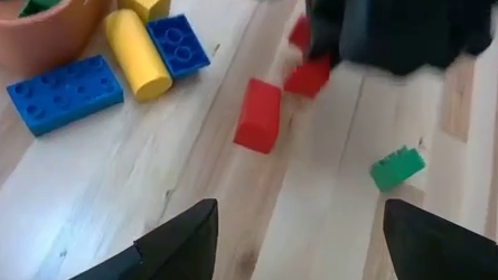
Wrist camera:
<question>what's the side-to-side gap from the fingers to the small blue block at (76, 90)</question>
<answer>5.5 inches to the left</answer>
<question>is the yellow cylinder on the gripper's right side
(Y/N)</question>
<answer>N</answer>
<question>In the direction the gripper is pointing, how far off is the small green block at (402, 162)?</question>
<answer>7.3 inches</answer>
<question>Straight-line distance, gripper fingertips to the red block at (257, 127)?</question>
<answer>6.8 inches</answer>
<question>Is the small green block at (402, 162) leftward or rightward of the gripper?</question>
<answer>right</answer>
<question>Checking: how far is the small blue block at (76, 90) from my camera right now?</question>
<answer>9.5 inches</answer>
<question>gripper cam: up or down to line up with the yellow cylinder?</question>
<answer>up</answer>
